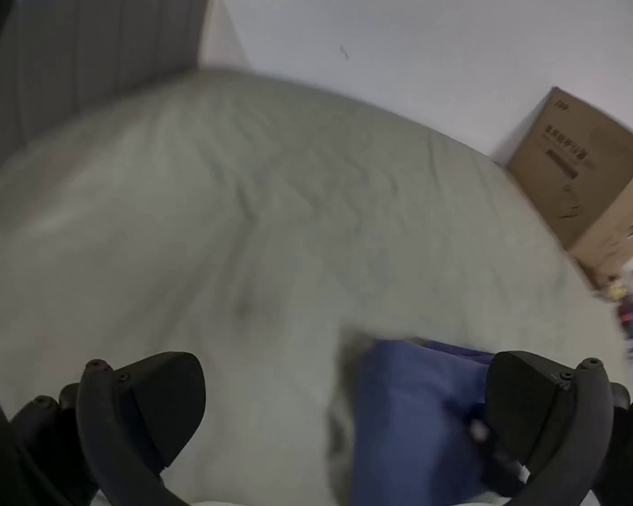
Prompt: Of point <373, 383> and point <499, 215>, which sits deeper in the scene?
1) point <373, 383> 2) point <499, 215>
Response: 2

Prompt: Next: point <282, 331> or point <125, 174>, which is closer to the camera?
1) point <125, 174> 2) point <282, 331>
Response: 2

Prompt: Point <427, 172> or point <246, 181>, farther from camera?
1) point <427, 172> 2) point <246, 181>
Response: 1

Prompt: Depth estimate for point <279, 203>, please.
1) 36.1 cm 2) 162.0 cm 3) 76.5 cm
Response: 1

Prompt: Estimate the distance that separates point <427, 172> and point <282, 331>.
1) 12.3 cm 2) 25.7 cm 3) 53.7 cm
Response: 3

